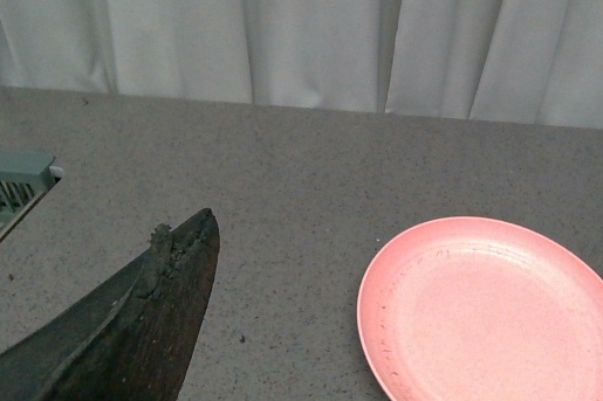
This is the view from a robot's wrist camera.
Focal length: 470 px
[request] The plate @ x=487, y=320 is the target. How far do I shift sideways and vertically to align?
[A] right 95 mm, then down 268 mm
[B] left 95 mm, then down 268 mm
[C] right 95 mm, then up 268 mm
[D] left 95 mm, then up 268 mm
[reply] [A] right 95 mm, then down 268 mm
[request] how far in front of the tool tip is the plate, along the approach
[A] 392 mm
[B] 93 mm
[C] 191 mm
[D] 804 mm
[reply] [C] 191 mm
